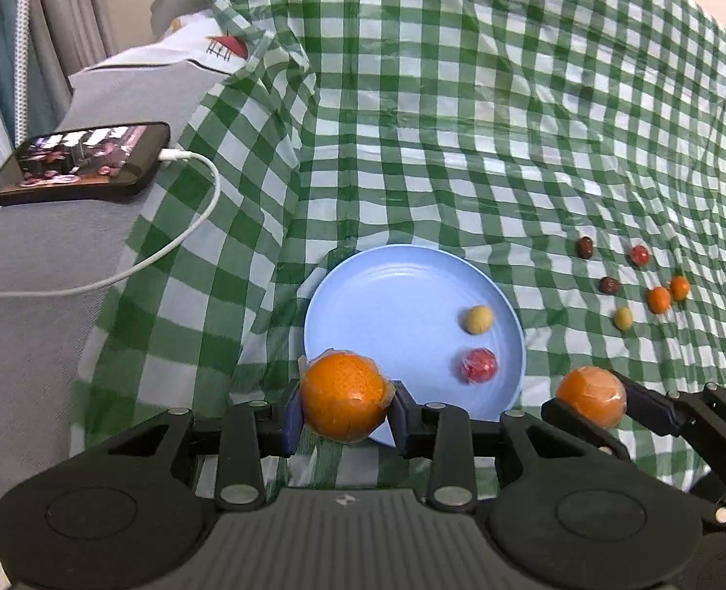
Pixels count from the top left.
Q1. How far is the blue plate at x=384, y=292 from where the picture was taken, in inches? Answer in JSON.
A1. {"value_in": 13.7}

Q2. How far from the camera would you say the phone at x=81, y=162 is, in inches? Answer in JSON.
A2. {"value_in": 7.5}

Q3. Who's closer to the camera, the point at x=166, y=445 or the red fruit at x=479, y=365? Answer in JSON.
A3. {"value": "point at x=166, y=445"}

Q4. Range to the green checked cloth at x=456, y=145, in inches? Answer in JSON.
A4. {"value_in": 20.2}

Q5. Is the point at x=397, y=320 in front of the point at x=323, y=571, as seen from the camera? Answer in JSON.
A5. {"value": false}

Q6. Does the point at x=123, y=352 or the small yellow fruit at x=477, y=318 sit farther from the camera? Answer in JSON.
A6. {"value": "small yellow fruit at x=477, y=318"}

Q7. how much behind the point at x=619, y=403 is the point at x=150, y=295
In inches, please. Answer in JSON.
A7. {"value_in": 2.6}

